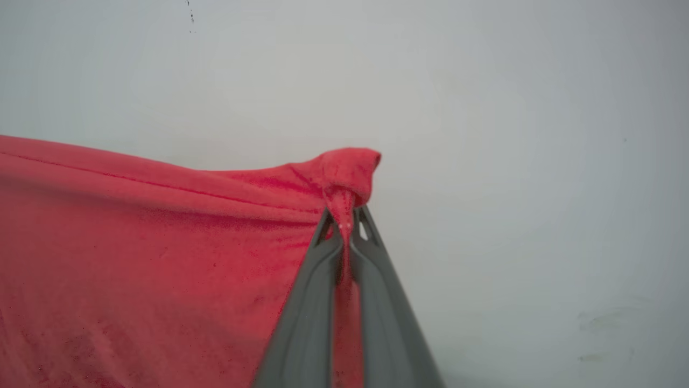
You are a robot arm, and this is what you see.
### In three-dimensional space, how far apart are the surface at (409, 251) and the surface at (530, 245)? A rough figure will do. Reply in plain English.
Around 7 in.

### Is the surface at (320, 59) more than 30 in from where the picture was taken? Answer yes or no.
no

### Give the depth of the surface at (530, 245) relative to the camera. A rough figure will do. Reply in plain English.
15 in from the camera.

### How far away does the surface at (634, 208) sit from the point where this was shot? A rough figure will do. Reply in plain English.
The surface at (634, 208) sits about 13 in away.

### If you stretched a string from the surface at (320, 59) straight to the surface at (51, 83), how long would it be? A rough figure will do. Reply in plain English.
About 19 in, straight-line.

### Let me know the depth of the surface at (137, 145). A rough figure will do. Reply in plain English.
Somewhere near 17 in.

